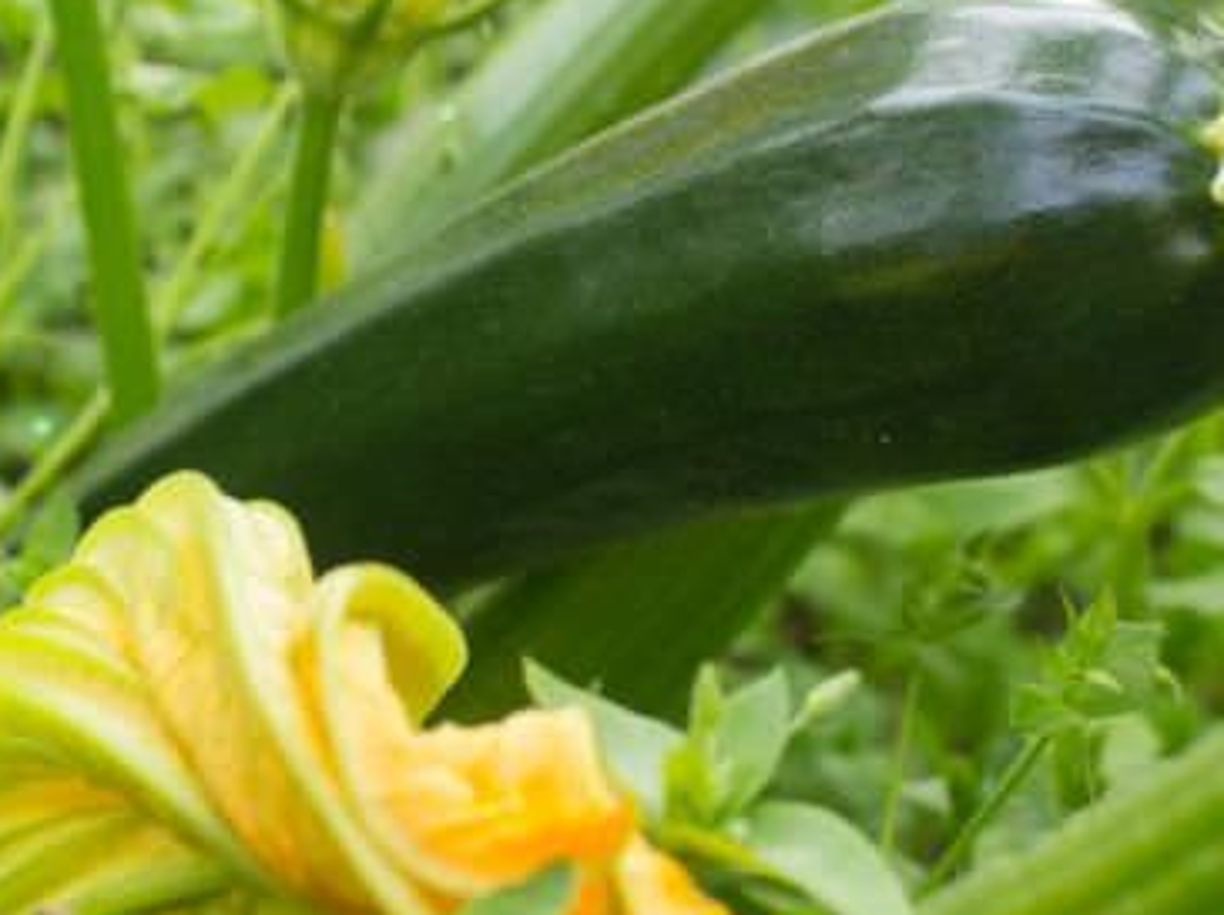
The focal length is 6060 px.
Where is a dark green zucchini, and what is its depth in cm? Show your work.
Position in the image: (769, 296)
Opposite edges: (85, 507), (1212, 165)
Apparent size = sqrt((1212 - 85)^2 + (507 - 165)^2) = 1178 px
Real size ≈ 14.5 cm
Distance from the camera = focal length * real size / apparent size = 6060 * 14.5 / 1178 = 74.6 cm
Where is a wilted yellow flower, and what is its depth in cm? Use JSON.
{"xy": [269, 762], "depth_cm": 64.3}
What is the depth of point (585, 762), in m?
0.625
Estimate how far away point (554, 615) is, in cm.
82.2
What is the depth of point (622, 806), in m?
0.625
